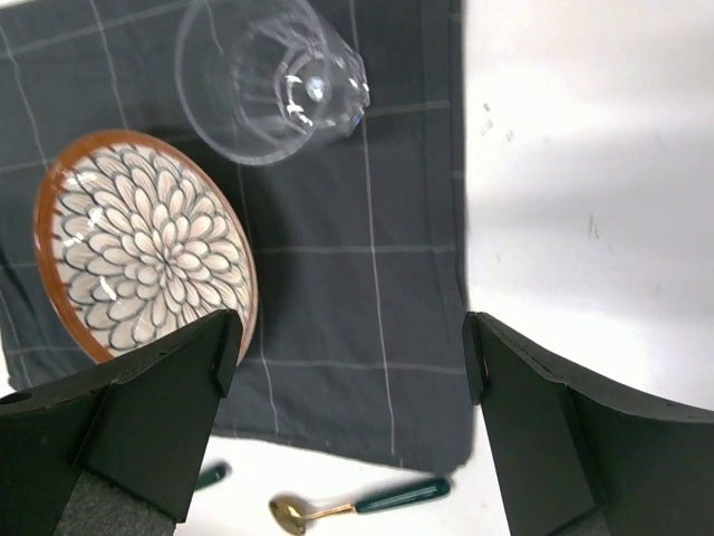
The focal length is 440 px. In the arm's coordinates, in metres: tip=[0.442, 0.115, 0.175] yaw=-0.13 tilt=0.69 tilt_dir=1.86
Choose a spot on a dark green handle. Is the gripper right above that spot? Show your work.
Dark green handle: at (432, 488)
Going straight down, the gripper lands at: (431, 241)
Offset right in the picture ≈ 0.006 m
Offset up in the picture ≈ -0.195 m
Picture right, in the arm's axes = (cos(yaw), sin(yaw)) = (cos(-0.13), sin(-0.13)) = (0.992, -0.130)
Picture up, in the arm's axes = (-sin(yaw), cos(yaw)) = (0.130, 0.992)
Move = offset right × picture right + offset up × picture up = 0.006 × (0.992, -0.130) + (-0.195) × (0.130, 0.992) = (-0.019, -0.194) m
Target = tip + move = (0.442, 0.115) + (-0.019, -0.194) = (0.423, -0.079) m
Distance to move = √((-0.019)² + (-0.194)²) = 0.195 m
Lined up (within 0.02 m)? 0.195 ≥ 0.02, so no
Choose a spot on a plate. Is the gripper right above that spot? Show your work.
Plate: at (142, 250)
Going straight down, the gripper lands at: (431, 241)
Offset right in the picture ≈ -0.238 m
Offset up in the picture ≈ -0.023 m
Picture right, in the arm's axes = (cos(yaw), sin(yaw)) = (cos(-0.13), sin(-0.13)) = (0.992, -0.130)
Picture up, in the arm's axes = (-sin(yaw), cos(yaw)) = (0.130, 0.992)
Move = offset right × picture right + offset up × picture up = -0.238 × (0.992, -0.130) + (-0.023) × (0.130, 0.992) = (-0.239, 0.008) m
Target = tip + move = (0.442, 0.115) + (-0.239, 0.008) = (0.203, 0.123) m
Distance to move = √((-0.239)² + 0.008²) = 0.239 m
Lined up (within 0.02 m)? 0.239 ≥ 0.02, so no
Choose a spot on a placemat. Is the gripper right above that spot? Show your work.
Placemat: at (350, 371)
Going straight down, the gripper lands at: (431, 241)
Offset right in the picture ≈ -0.058 m
Offset up in the picture ≈ -0.103 m
Picture right, in the arm's axes = (cos(yaw), sin(yaw)) = (cos(-0.13), sin(-0.13)) = (0.992, -0.130)
Picture up, in the arm's axes = (-sin(yaw), cos(yaw)) = (0.130, 0.992)
Move = offset right × picture right + offset up × picture up = -0.058 × (0.992, -0.130) + (-0.103) × (0.130, 0.992) = (-0.071, -0.095) m
Target = tip + move = (0.442, 0.115) + (-0.071, -0.095) = (0.371, 0.020) m
Distance to move = √((-0.071)² + (-0.095)²) = 0.119 m
Lined up (within 0.02 m)? 0.119 ≥ 0.02, so no
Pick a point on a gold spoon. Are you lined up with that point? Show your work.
Gold spoon: at (288, 510)
Going straight down, the gripper lands at: (431, 241)
Offset right in the picture ≈ -0.124 m
Offset up in the picture ≈ -0.261 m
Picture right, in the arm's axes = (cos(yaw), sin(yaw)) = (cos(-0.13), sin(-0.13)) = (0.992, -0.130)
Picture up, in the arm's axes = (-sin(yaw), cos(yaw)) = (0.130, 0.992)
Move = offset right × picture right + offset up × picture up = -0.124 × (0.992, -0.130) + (-0.261) × (0.130, 0.992) = (-0.157, -0.243) m
Target = tip + move = (0.442, 0.115) + (-0.157, -0.243) = (0.285, -0.128) m
Distance to move = √((-0.157)² + (-0.243)²) = 0.289 m
Lined up (within 0.02 m)? 0.289 ≥ 0.02, so no
